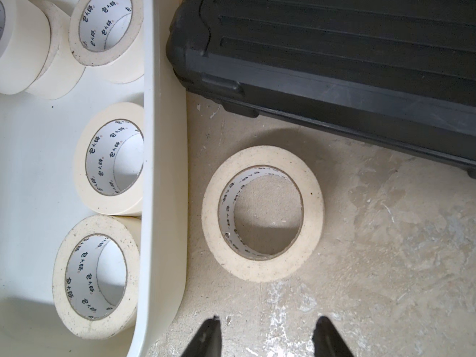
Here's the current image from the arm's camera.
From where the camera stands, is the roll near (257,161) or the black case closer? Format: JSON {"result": "black case"}
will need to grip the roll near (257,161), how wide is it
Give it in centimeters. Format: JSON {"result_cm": 11.2}
